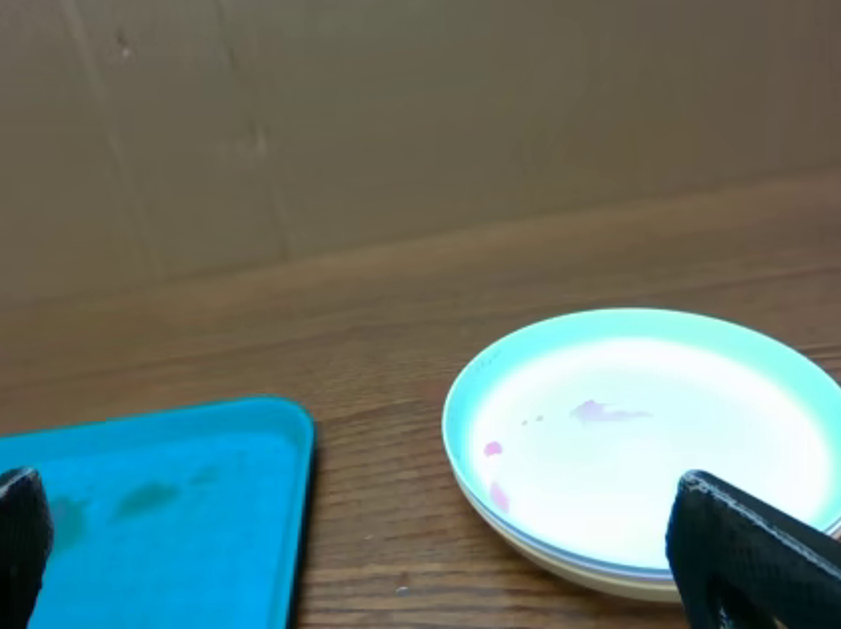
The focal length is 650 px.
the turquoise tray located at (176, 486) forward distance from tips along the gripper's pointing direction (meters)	0.22
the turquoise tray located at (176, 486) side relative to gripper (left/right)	left
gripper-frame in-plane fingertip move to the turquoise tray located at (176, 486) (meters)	0.11 left, 0.20 down
